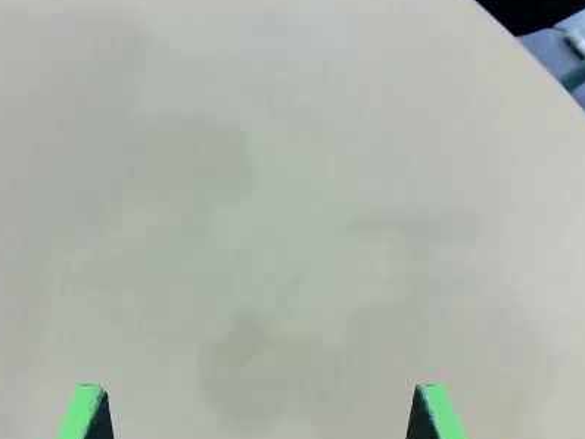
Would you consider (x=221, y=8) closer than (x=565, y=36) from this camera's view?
Yes

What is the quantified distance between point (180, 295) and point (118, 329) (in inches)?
1.47

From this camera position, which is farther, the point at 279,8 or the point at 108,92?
the point at 279,8

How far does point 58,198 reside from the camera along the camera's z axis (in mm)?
270

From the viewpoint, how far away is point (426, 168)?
0.33 metres

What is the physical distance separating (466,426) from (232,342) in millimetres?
153

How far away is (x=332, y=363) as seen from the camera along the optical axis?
0.29 m

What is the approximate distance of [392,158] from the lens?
0.32m

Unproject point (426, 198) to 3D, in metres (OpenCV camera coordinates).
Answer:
(0.082, -0.014, 0.322)

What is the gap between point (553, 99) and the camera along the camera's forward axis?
0.37m

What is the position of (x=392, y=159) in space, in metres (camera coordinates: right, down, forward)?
(0.061, -0.037, 0.322)

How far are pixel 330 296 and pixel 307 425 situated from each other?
72 millimetres

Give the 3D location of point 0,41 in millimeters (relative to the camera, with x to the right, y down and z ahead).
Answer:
(-174, -112, 279)

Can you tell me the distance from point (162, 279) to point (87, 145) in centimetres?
8.6

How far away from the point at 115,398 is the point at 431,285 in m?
0.19

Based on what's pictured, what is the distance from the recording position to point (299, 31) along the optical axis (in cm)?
32.6

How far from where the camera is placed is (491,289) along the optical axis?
1.051 feet

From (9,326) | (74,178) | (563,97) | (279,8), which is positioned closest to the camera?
(9,326)

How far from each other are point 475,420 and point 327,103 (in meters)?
0.21

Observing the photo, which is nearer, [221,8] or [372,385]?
[372,385]

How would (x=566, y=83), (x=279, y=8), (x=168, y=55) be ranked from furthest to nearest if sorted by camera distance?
(x=566, y=83), (x=279, y=8), (x=168, y=55)

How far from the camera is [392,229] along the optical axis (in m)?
0.31

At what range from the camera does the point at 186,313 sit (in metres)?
0.27
